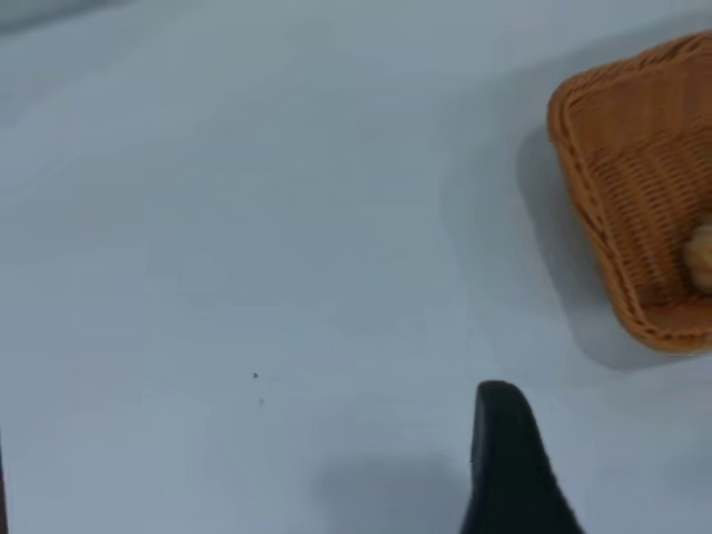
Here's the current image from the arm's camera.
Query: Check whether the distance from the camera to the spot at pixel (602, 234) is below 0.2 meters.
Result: No
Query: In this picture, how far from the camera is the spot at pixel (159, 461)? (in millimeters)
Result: It's about 532 millimeters away.
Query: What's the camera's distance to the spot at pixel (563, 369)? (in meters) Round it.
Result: Around 0.53 meters.
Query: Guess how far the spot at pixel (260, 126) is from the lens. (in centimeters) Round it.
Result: Maybe 61 centimeters.
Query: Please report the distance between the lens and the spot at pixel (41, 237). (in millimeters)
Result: Maybe 596 millimeters.
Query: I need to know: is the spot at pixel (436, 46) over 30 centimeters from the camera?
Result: Yes
